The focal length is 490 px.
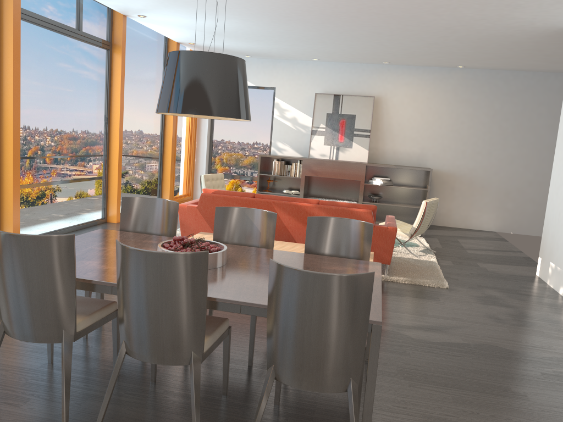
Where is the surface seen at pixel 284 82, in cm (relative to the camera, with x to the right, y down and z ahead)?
(6, -261, 1025)

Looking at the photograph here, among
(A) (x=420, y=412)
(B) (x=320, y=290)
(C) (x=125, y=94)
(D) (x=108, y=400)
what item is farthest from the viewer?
(C) (x=125, y=94)

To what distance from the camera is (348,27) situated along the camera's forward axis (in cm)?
694

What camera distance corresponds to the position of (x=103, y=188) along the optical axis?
7530mm

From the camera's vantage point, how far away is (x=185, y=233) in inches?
235

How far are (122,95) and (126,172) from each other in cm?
135

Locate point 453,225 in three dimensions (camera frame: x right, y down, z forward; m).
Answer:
(3.51, 0.38, 9.92)

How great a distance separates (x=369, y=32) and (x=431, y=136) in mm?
3395

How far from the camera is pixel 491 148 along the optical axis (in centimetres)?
960

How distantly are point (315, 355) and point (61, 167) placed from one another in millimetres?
5452

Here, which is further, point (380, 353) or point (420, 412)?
point (380, 353)

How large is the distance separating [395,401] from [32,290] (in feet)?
6.97

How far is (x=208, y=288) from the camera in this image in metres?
2.53

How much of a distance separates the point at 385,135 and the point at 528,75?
9.44ft

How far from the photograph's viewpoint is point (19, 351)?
319cm

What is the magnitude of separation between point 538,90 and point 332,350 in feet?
29.6

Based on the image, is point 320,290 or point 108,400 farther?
point 108,400

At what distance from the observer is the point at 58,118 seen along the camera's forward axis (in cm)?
632

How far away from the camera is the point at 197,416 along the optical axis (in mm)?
2331

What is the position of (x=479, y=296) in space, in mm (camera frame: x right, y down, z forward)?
(2130, 965, 5240)

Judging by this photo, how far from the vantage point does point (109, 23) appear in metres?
7.21

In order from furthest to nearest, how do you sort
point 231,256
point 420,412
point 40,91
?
1. point 40,91
2. point 231,256
3. point 420,412

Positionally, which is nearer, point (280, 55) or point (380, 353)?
point (380, 353)
